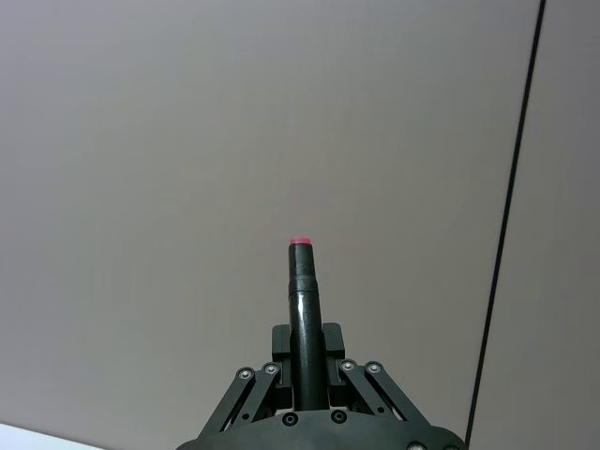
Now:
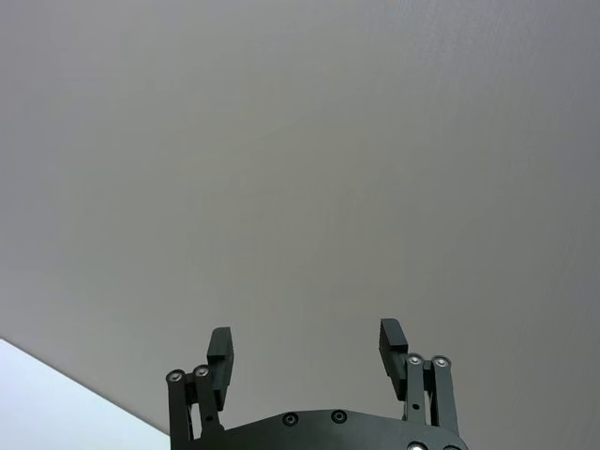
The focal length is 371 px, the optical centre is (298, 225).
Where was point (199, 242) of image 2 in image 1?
[119, 297]
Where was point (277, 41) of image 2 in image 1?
[147, 126]
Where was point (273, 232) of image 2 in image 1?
[177, 279]
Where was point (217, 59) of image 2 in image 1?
[101, 145]
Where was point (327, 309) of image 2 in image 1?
[231, 331]
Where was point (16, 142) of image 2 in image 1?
out of view
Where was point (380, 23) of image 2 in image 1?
[224, 107]
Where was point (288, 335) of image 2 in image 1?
[206, 356]
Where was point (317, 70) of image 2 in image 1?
[184, 147]
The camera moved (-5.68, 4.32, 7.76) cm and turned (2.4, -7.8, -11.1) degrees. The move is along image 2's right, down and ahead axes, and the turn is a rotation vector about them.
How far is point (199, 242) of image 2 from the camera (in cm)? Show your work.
Same point in image 1: (119, 297)
Lens distortion: small
With the camera's turn undone = (119, 297) rotated by (-2.4, 7.8, 11.1) degrees = (165, 279)
Shift in y = 279 - 242 = 37 px
Pixels from centre = 279 - 225 = 54 px
Depth = (focal length * move down - pixels from centre * move ahead) / shift = (371 * 4.32 - 54 * 7.76) / 37 = (1602.72 - 419.04) / 37 = 1183.68 / 37 = 32.0 cm
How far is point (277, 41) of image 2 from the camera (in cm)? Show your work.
Same point in image 1: (147, 126)
Lens distortion: small
With the camera's turn undone = (147, 126) rotated by (-2.4, 7.8, 11.1) degrees = (223, 125)
Shift in y = 125 - 41 = 84 px
Pixels from centre = 125 - 225 = -100 px
Depth = (focal length * move down - pixels from centre * move ahead) / shift = (371 * 4.32 - (-100) * 7.76) / 84 = (1602.72 - (-776)) / 84 = 2378.72 / 84 = 28.3 cm
